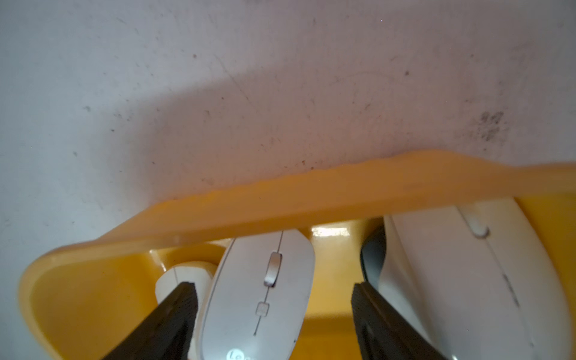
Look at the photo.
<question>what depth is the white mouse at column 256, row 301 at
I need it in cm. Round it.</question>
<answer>The white mouse at column 256, row 301 has a depth from the camera of 11 cm.</answer>
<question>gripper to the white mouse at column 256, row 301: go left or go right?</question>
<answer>In the photo, the white mouse at column 256, row 301 is found to the left of the gripper.</answer>
